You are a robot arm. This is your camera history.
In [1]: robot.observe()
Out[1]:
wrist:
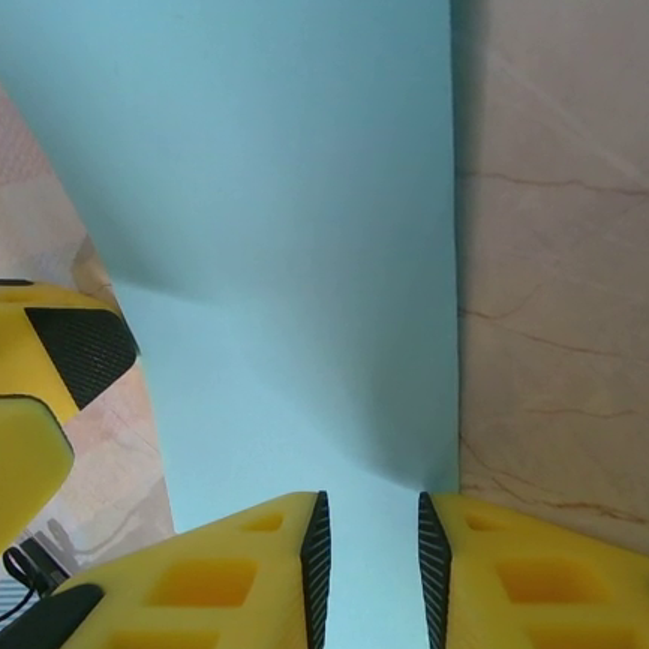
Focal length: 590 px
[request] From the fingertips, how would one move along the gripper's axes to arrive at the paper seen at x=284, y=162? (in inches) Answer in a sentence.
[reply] Travel 0.5 inches left, 2.1 inches up and 0.4 inches forward.
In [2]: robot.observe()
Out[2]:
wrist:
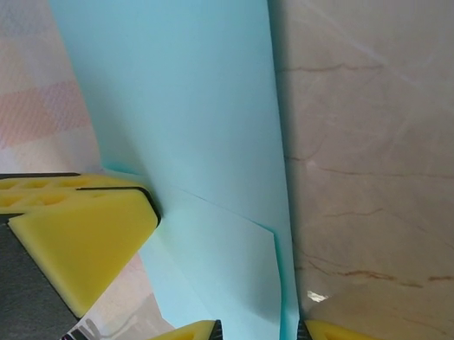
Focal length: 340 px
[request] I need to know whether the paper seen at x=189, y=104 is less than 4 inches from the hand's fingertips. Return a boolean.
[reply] true
